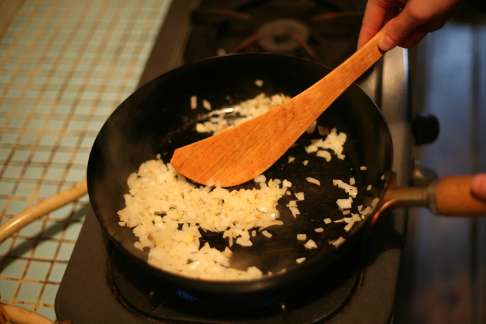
Query: Let me check the distance from the burner cap near [282, 35] to the wooden spatula near [268, 128]. Measure in mm. A rough figure will do.
Result: 134
Query: I'd like to know which is nearer the camera: the wooden spatula near [268, 128] or the burner cap near [282, 35].
Result: wooden spatula
Query: What size is the burner cap near [282, 35] along its longest edge (mm)? A rough figure will do.
Result: 54
